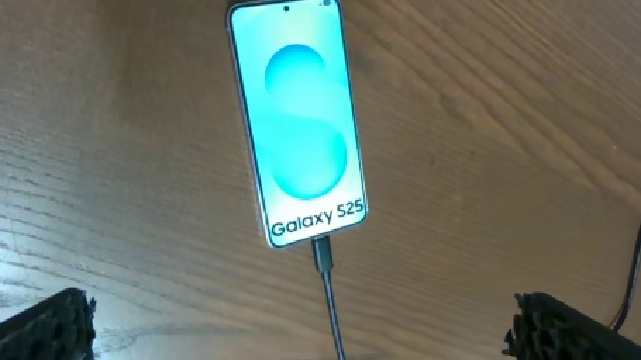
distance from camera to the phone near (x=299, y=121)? Approximately 27.3 cm.
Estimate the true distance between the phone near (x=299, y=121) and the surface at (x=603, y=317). Approximately 38.0 cm.
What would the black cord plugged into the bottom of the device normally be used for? Charging or data transfer
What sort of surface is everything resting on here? A brown wood-grain surface
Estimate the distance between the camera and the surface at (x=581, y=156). Approximately 40.3 cm.
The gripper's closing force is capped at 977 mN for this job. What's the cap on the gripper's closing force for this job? The closing force is capped at 977 mN.
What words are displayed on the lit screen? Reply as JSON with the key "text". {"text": "Galaxy S25"}
